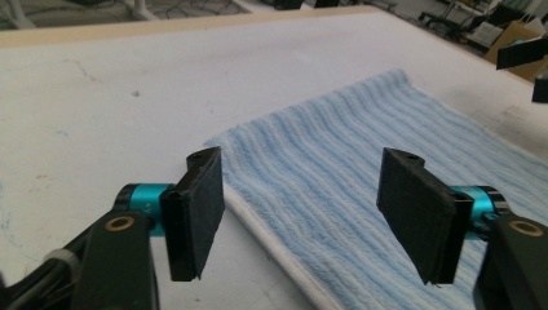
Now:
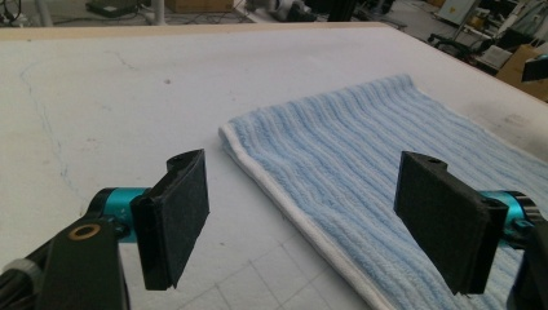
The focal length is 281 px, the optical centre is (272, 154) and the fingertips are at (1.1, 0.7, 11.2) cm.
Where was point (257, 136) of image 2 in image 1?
[237, 159]
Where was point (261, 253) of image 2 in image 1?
[243, 307]
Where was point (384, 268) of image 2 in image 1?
out of view
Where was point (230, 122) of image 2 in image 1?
[205, 144]
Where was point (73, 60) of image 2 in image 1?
[24, 72]
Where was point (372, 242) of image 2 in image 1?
[370, 287]
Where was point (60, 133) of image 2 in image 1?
[3, 171]
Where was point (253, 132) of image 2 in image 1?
[233, 155]
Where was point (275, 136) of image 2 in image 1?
[258, 156]
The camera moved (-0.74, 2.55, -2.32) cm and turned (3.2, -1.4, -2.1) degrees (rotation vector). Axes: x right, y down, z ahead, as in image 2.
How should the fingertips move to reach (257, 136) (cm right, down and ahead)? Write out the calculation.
In image 1: (237, 159)
Lens distortion: small
Corrected for the turn = (237, 159) rotated by (-3.2, 1.4, 2.1) degrees = (243, 174)
Shift in y = 174 − 136 = 38 px
Pixels from centre = 174 − 154 = 20 px
Depth = (focal length × move down − pixels from centre × move ahead) / shift = (281 × 2.55 − 20 × (-2.32)) / 38 = (716.55 − (-46.4)) / 38 = 762.95 / 38 = 20.1 cm
Right of the camera = (x − centre x) × depth / focal length = (257 − 272) × 20.1 / 281 = -1.1 cm
Down from the camera = (y − centre y) × depth / focal length = (136 − 154) × 20.1 / 281 = -1.3 cm
From the fingertips = (right, down, depth) − fingertips = (-1.1, -1.3, 20.1) − (1.1, 0.7, 11.2) = (-2.2, -2.0, 8.9) cm
Between the fingers? no
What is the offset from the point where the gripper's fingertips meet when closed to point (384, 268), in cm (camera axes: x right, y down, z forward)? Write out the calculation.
In image 1: out of view, so can't triangulate
Estimated depth ≈ 14.9 cm
Right of the camera = (x − centre x) × depth / focal length = (384 − 272) × 14.9 / 281 = 5.9 cm
Down from the camera = (y − centre y) × depth / focal length = (268 − 154) × 14.9 / 281 = 6.0 cm
From the fingertips = (right, down, depth) − fingertips = (5.9, 6.0, 14.9) − (1.1, 0.7, 11.2) = (4.8, 5.3, 3.7) cm
Between the fingers? no
